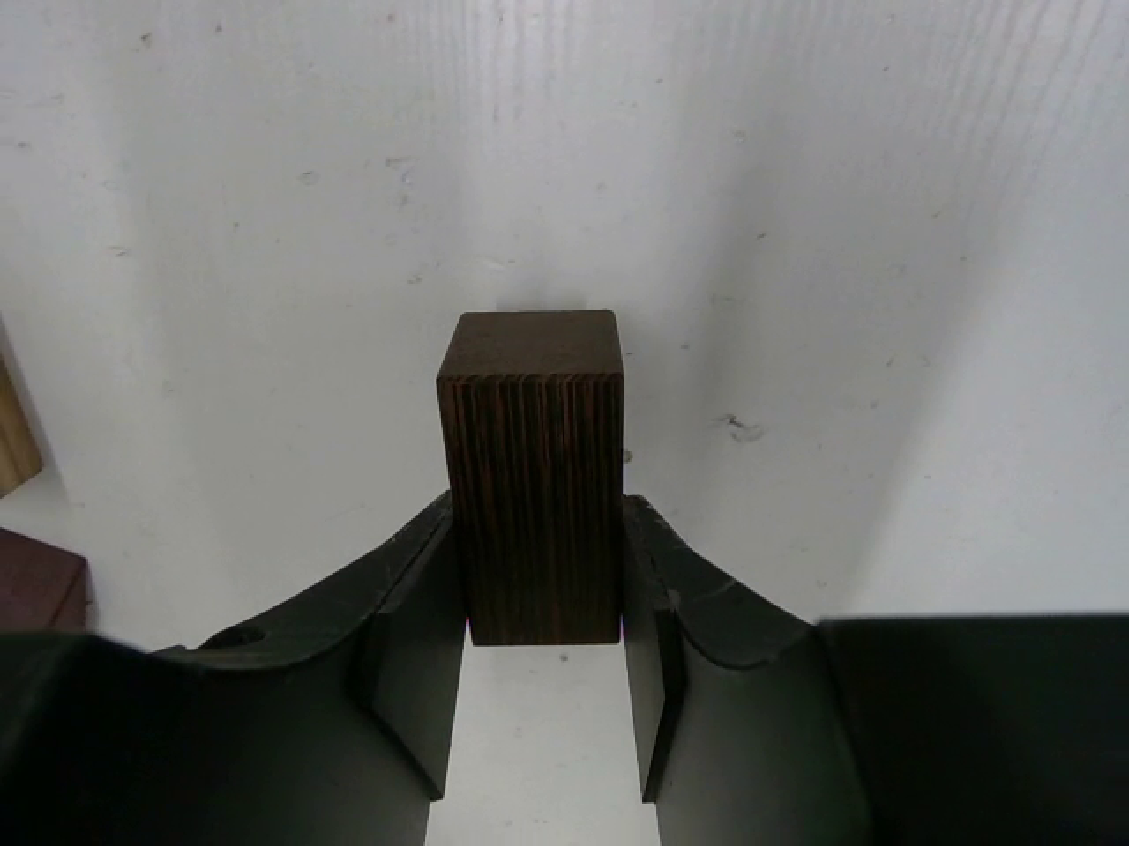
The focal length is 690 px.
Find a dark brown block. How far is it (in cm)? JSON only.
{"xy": [531, 379], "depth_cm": 10.8}
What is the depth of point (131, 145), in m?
0.139
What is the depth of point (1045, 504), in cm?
15.5
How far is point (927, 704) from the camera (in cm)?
3.2
